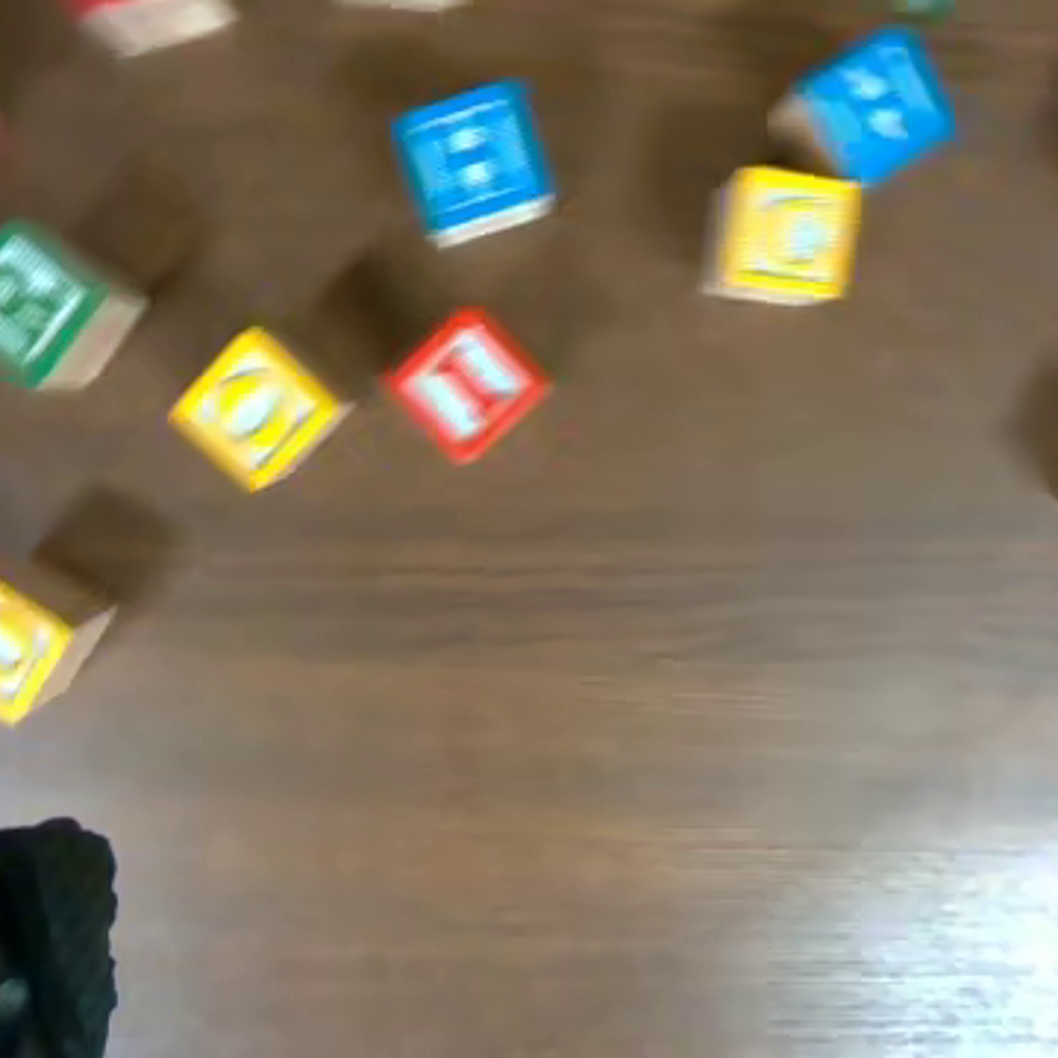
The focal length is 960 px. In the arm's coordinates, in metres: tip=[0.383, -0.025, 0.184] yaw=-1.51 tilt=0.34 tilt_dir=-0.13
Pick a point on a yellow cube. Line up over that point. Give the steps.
Yellow cube: pixel (254, 404)
Spot straight below the gripper: (533, 565)
Gap right in the picture ≈ -0.071 m
Gap up in the picture ≈ 0.046 m
Picture right, in the arm's axes = (cos(yaw), sin(yaw)) = (cos(-1.51), sin(-1.51)) = (0.061, -0.998)
Picture up, in the arm's axes = (-sin(yaw), cos(yaw)) = (0.998, 0.061)
Move = gap right * picture right + gap up * picture up = -0.071 * (0.061, -0.998) + 0.046 * (0.998, 0.061) = (0.042, 0.074) m
Target = tip + move = (0.383, -0.025) + (0.042, 0.074) = (0.425, 0.049) m
Length of the move = sqrt(0.042^2 + 0.074^2) = 0.085 m
Lined up to begin with (within 0.02 m)? 0.085 >= 0.02, so no
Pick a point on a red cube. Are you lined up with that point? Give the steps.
Red cube: pixel (468, 383)
Spot straight below the gripper: (533, 565)
Gap right in the picture ≈ -0.018 m
Gap up in the picture ≈ 0.052 m
Picture right, in the arm's axes = (cos(yaw), sin(yaw)) = (cos(-1.51), sin(-1.51)) = (0.061, -0.998)
Picture up, in the arm's axes = (-sin(yaw), cos(yaw)) = (0.998, 0.061)
Move = gap right * picture right + gap up * picture up = -0.018 * (0.061, -0.998) + 0.052 * (0.998, 0.061) = (0.051, 0.021) m
Target = tip + move = (0.383, -0.025) + (0.051, 0.021) = (0.434, -0.004) m
Length of the move = sqrt(0.051^2 + 0.021^2) = 0.055 m
Lined up (within 0.02 m)? 0.055 >= 0.02, so no
